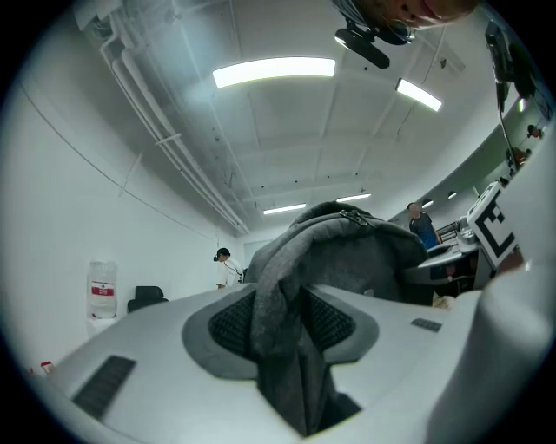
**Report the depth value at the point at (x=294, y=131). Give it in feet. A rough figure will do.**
about 7ft

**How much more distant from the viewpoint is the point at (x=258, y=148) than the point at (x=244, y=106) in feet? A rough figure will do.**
about 3ft

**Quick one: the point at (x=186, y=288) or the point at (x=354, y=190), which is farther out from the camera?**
the point at (x=354, y=190)

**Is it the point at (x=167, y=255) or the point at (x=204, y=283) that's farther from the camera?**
the point at (x=204, y=283)

